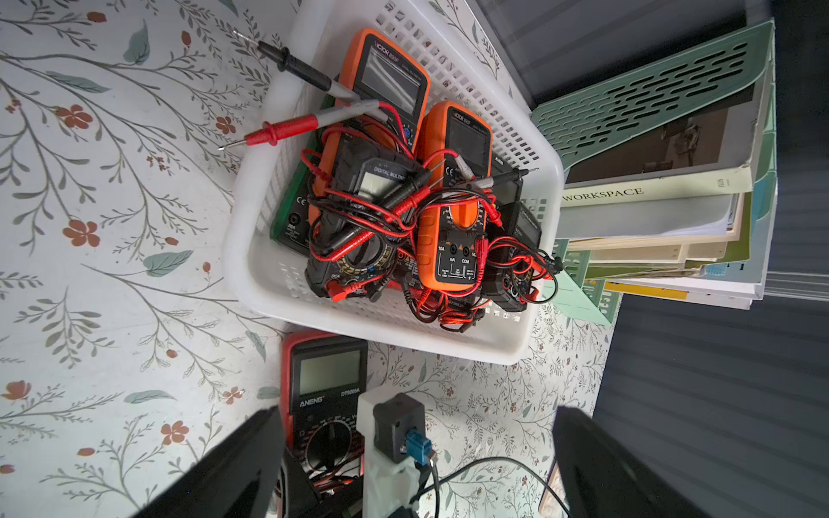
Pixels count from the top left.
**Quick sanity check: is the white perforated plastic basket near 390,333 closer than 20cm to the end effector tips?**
Yes.

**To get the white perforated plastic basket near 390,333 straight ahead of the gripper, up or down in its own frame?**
Down.

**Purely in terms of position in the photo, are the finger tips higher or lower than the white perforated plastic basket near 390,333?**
Lower.

